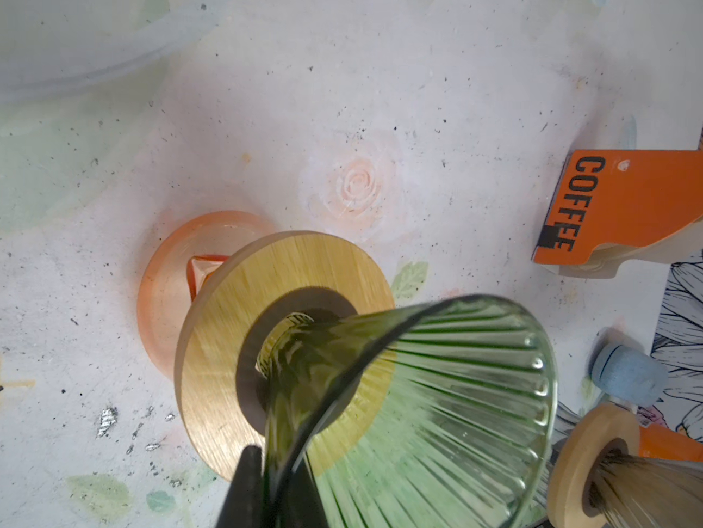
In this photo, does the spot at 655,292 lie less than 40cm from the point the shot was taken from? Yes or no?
no
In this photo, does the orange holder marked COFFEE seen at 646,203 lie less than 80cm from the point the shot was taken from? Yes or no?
yes
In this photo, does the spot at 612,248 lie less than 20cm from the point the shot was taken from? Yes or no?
no
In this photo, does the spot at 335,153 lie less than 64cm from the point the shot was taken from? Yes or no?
yes
